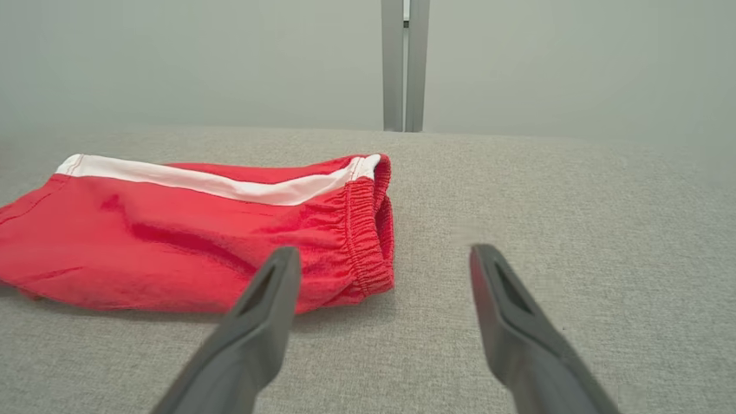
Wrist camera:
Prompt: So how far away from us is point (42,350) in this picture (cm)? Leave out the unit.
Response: 24.2

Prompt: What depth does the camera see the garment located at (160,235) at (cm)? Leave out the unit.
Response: 27.7

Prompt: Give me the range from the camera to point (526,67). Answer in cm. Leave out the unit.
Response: 72.8

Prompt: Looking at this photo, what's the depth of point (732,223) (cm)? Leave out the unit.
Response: 32.9

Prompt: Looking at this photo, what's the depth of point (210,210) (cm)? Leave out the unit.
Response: 28.3

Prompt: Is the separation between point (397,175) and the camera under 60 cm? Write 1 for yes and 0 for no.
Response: 1

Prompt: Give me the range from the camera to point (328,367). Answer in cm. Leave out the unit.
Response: 22.7

